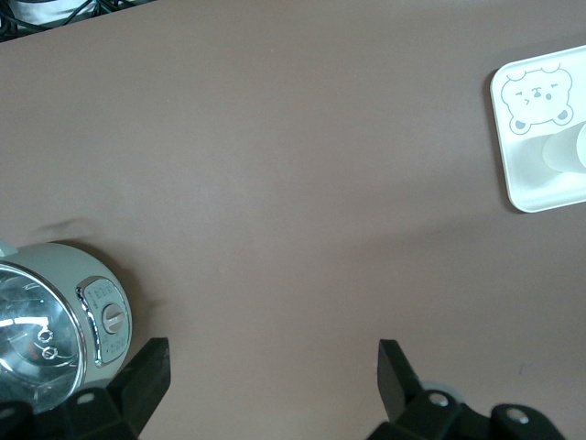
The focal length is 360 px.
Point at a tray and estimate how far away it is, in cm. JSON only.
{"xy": [540, 188], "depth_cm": 52.9}
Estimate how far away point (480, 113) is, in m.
0.526
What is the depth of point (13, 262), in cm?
44.1
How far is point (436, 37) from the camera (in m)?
0.519
